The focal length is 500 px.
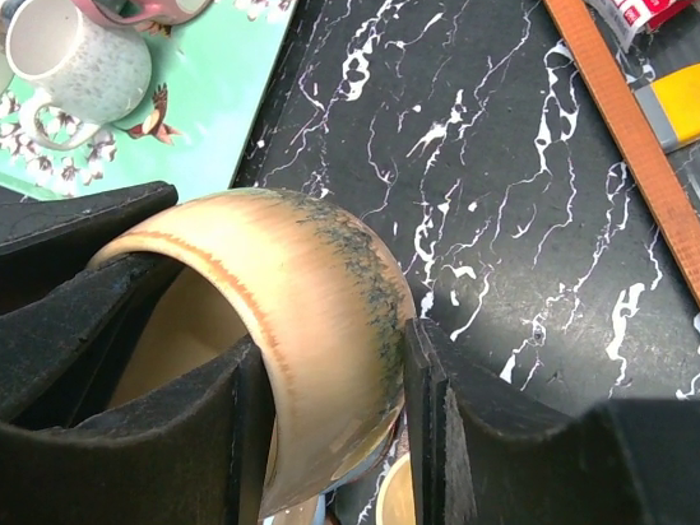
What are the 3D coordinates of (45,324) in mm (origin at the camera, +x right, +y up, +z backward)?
(-63, -13, -105)

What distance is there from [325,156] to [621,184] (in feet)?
0.721

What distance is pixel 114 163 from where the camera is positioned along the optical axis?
479 millimetres

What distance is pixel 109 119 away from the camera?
0.456m

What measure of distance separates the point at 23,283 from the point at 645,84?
0.371 meters

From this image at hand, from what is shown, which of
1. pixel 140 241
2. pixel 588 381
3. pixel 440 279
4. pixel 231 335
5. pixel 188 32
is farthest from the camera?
pixel 188 32

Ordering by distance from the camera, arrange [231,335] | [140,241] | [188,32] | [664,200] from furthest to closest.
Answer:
[188,32], [664,200], [231,335], [140,241]

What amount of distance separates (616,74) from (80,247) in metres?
0.326

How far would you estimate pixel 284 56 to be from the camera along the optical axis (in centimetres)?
43.6

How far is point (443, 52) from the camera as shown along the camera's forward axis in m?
0.387

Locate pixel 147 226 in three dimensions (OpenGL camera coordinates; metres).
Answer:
(-0.053, 0.009, -0.133)

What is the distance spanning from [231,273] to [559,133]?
11.97 inches

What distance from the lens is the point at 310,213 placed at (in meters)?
0.142

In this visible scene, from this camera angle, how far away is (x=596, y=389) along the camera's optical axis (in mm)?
317

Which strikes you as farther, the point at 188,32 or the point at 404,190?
the point at 188,32

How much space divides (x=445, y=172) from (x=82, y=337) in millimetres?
305

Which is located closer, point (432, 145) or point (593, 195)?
point (593, 195)

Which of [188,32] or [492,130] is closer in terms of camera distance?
[492,130]

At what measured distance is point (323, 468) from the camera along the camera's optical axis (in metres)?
0.125

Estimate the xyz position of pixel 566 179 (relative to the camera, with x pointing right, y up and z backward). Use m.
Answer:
(0.150, 0.058, -0.342)

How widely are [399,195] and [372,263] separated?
249 millimetres

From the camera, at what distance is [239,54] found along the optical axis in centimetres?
44.8

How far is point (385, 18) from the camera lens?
16.08 inches
